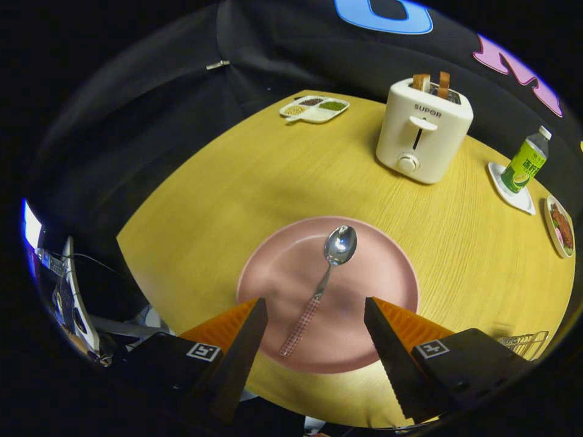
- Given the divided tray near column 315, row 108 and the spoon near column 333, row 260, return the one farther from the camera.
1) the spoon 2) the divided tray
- 2) the divided tray
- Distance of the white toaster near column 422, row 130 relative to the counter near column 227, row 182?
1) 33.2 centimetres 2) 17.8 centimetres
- 1) 33.2 centimetres
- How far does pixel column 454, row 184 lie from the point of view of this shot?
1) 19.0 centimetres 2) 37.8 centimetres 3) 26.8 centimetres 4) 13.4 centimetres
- 3) 26.8 centimetres
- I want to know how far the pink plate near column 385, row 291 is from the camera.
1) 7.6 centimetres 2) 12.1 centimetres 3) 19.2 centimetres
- 3) 19.2 centimetres
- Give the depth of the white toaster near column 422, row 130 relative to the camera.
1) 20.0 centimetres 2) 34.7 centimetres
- 1) 20.0 centimetres
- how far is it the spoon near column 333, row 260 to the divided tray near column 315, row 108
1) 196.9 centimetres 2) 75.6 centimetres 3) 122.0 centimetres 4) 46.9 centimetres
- 4) 46.9 centimetres
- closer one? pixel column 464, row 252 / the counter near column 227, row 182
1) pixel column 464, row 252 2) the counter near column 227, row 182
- 1) pixel column 464, row 252
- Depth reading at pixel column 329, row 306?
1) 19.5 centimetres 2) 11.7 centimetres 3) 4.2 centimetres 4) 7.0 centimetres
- 1) 19.5 centimetres
